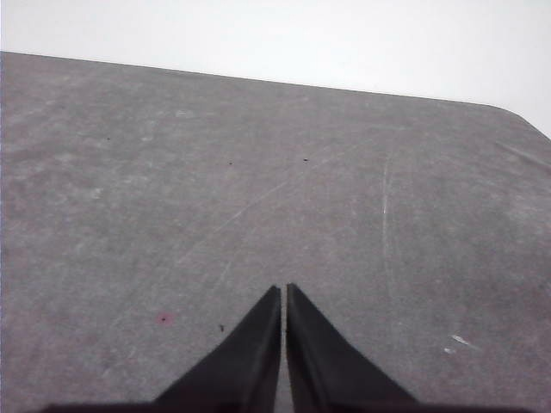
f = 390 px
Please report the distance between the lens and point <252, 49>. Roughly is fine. 67 cm
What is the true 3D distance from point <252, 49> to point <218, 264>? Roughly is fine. 49 cm
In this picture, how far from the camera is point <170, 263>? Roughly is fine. 29 cm
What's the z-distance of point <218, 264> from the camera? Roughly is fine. 30 cm
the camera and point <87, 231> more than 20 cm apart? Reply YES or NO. YES
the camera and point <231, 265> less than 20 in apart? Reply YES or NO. YES
